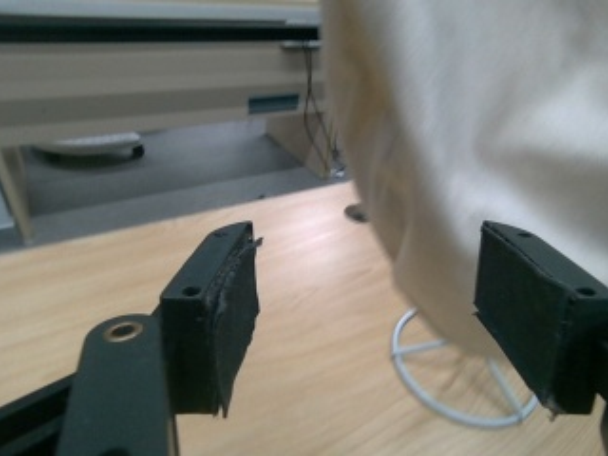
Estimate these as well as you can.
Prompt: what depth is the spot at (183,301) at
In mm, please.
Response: 69 millimetres or so.

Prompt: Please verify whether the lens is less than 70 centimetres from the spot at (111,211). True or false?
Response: false

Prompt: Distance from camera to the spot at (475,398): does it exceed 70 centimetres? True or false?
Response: false

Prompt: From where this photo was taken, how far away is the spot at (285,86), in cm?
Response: Depth: 154.7 centimetres.

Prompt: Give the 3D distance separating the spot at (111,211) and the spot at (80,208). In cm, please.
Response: They're about 11.1 centimetres apart.

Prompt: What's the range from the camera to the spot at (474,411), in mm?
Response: Roughly 334 millimetres from the viewpoint.

